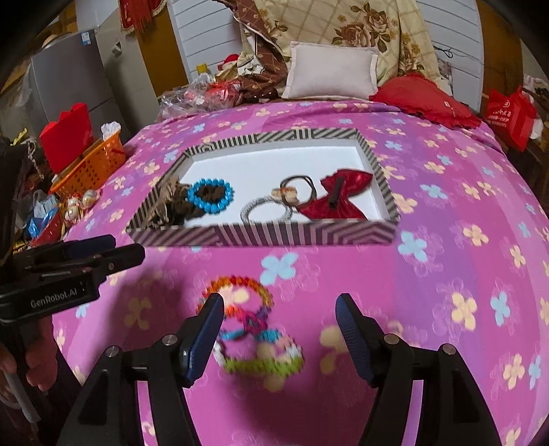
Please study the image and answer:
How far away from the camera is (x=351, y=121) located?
430mm

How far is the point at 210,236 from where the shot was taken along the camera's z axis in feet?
0.719

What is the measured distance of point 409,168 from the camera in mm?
282

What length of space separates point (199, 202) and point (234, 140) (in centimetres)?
16.7

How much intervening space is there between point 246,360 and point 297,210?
6.78 inches

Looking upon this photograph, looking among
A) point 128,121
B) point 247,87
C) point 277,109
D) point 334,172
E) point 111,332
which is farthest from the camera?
point 128,121

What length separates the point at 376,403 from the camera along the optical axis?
0.146 feet

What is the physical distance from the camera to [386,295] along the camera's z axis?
0.168 m

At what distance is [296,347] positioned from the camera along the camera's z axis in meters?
0.153

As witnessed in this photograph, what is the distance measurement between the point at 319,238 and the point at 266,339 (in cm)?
10.7

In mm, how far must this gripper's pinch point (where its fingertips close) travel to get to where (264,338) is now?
55

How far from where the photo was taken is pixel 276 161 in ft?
1.097

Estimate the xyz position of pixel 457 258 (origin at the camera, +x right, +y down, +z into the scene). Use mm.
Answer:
(203, 17, 171)

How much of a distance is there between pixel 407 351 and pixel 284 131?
36.3 centimetres

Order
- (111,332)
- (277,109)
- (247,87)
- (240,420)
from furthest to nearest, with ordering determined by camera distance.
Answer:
(247,87) → (277,109) → (111,332) → (240,420)

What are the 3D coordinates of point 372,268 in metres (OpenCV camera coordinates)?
(0.093, 0.024, 0.188)

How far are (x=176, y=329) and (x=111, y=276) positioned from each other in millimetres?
158

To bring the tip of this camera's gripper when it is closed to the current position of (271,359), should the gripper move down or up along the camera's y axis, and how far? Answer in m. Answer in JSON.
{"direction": "down", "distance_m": 0.056}

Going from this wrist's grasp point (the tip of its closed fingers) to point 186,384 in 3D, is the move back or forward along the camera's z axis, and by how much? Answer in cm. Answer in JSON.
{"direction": "back", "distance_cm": 6.7}

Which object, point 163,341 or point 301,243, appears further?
point 301,243

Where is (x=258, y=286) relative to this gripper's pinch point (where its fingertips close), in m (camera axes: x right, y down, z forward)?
(-0.018, 0.004, 0.064)

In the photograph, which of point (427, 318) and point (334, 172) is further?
point (334, 172)

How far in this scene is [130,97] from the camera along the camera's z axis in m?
1.122

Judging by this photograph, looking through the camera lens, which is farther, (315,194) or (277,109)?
(277,109)

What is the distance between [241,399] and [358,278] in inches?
5.78

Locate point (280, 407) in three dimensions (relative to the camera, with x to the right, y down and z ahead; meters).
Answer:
(0.003, 0.124, 0.125)

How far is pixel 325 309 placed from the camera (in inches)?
6.76
